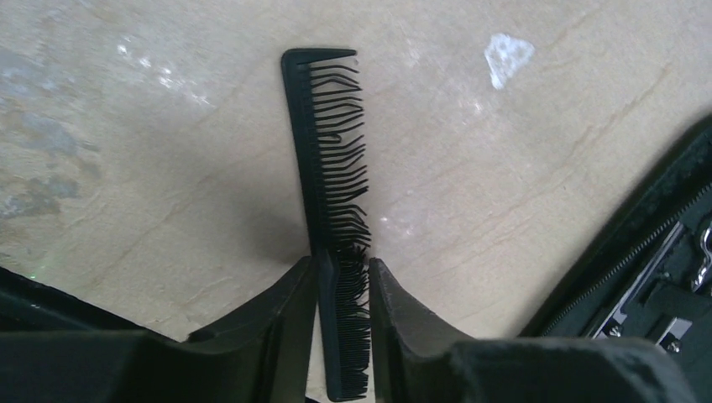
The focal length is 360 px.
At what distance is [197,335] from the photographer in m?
0.069

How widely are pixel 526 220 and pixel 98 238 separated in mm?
172

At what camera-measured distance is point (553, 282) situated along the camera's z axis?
173 millimetres

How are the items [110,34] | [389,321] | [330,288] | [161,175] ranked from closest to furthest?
1. [389,321]
2. [110,34]
3. [161,175]
4. [330,288]

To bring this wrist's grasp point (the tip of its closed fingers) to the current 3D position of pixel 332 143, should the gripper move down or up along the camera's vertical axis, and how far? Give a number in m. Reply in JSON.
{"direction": "up", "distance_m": 0.046}

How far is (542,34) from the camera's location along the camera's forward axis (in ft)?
0.393

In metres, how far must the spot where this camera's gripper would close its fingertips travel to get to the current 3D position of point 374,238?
0.017

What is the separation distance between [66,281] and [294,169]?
0.342 feet

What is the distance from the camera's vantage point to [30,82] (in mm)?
110

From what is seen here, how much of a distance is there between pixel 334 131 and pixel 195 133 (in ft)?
0.156

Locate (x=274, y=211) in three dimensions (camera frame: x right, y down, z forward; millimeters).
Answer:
(-34, 3, 139)

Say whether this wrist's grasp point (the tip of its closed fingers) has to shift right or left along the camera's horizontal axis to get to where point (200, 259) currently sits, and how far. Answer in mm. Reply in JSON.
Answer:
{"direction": "left", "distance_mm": 57}

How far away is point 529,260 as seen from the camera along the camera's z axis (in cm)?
16.5

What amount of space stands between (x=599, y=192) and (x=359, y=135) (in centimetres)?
10.6

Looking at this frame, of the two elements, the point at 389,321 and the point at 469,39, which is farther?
the point at 469,39

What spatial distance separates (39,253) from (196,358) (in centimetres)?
14.0

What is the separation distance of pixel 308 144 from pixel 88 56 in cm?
7.1

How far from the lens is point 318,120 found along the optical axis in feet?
0.406

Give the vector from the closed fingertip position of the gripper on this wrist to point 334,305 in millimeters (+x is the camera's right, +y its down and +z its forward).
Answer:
(-4, 20, 10)

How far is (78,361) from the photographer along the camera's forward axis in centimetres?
3.1

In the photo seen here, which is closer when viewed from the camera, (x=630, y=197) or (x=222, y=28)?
(x=222, y=28)

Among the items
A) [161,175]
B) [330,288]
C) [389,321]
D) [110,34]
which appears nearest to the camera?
[389,321]

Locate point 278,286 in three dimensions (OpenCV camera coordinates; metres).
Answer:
(-0.024, 0.024, 0.104)

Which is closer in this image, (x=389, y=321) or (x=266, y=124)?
(x=389, y=321)

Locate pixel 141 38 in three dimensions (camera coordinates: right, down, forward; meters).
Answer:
(-0.067, -0.050, 0.108)

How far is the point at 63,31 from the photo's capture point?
105mm

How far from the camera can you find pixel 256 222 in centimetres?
14.1
